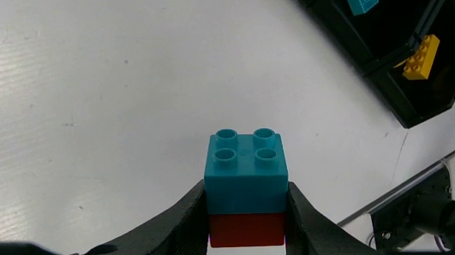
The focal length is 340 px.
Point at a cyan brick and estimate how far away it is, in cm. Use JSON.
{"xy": [245, 163], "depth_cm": 13.0}
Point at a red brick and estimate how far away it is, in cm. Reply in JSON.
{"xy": [246, 230], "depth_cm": 13.8}
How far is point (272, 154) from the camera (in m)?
0.13
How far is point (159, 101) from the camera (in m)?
0.33
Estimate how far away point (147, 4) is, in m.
0.32
